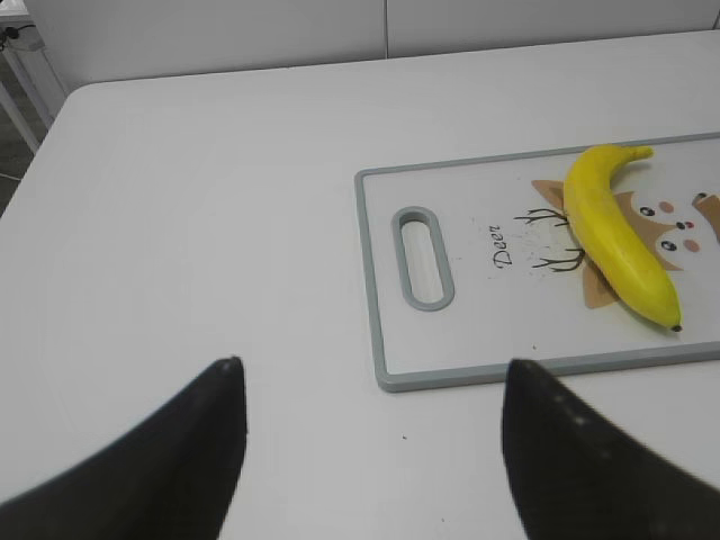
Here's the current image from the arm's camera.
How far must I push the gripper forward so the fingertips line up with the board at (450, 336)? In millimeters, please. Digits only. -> 253
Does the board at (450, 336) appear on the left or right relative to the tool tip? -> right
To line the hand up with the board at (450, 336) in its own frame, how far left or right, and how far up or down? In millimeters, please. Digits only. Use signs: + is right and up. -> (59, -124)
